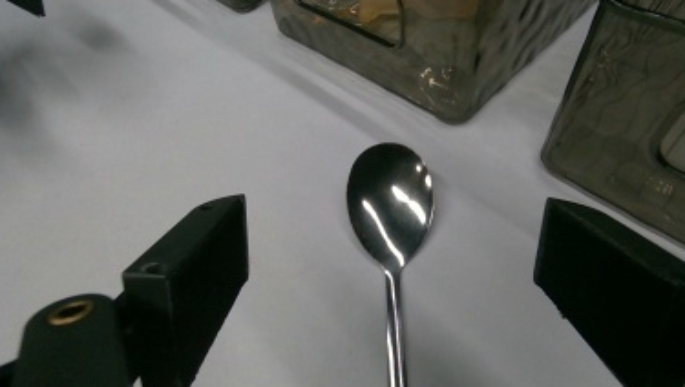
**Question:** Which sits closer to the camera, the polished steel spoon at x=389, y=196 or the spot at pixel x=344, y=132, in this frame?
**Answer:** the polished steel spoon at x=389, y=196

**Question:** So which is further, the spot at pixel x=68, y=52 or the spot at pixel x=373, y=249?
**Answer:** the spot at pixel x=68, y=52

**Question:** Checking: how far is the spot at pixel x=223, y=161 from my camera right now (cm)? A rough figure will do. Don't use digits.
**Answer:** twenty-one centimetres

**Question:** In three-dimensional space, how far apart are the spot at pixel x=178, y=261 and the polished steel spoon at x=389, y=196 (cm)? A rough figure will do. Don't use digits.
**Answer:** eleven centimetres

**Question:** is the spot at pixel x=572, y=121 more distant from the lens than the spot at pixel x=545, y=61
True or false?
**Answer:** false

